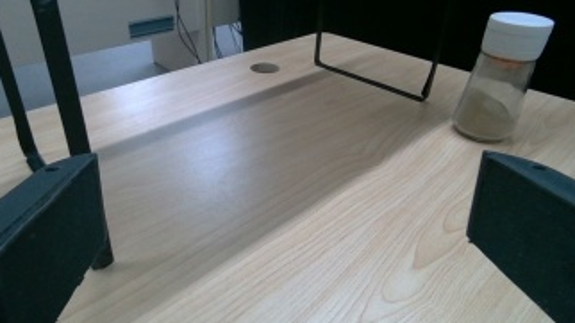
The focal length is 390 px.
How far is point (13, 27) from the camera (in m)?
1.52
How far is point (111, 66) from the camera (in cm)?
239.2
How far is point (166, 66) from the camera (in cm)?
246.6
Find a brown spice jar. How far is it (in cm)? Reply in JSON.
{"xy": [506, 77], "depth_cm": 51.7}
